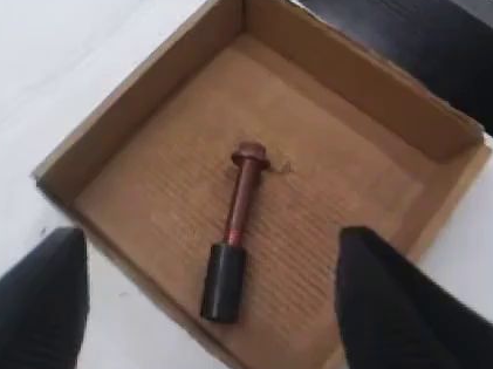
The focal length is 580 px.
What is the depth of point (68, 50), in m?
0.334
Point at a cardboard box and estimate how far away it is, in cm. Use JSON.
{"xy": [369, 151], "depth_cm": 31.0}
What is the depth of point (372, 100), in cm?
30.6
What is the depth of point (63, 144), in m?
0.269
